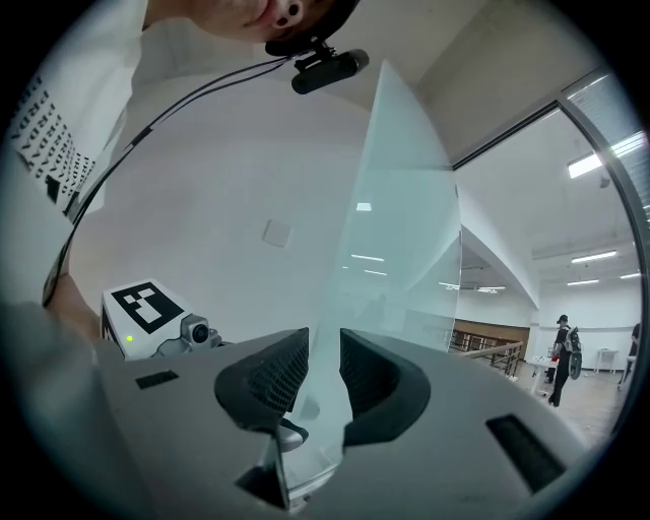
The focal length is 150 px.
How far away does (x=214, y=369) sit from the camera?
0.145 feet

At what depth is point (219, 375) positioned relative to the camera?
0.137ft

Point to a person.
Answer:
(562, 354)

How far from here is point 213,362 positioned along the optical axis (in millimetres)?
48
